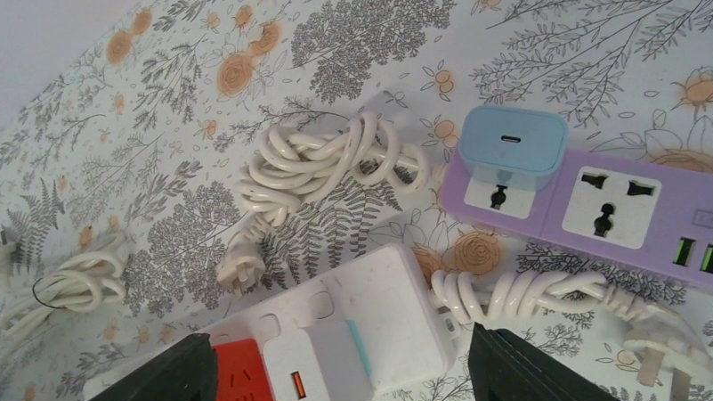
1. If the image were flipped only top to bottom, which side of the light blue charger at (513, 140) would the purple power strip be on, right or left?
Right.
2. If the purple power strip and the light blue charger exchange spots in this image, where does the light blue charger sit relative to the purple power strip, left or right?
Right.
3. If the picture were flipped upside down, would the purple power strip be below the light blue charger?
No.
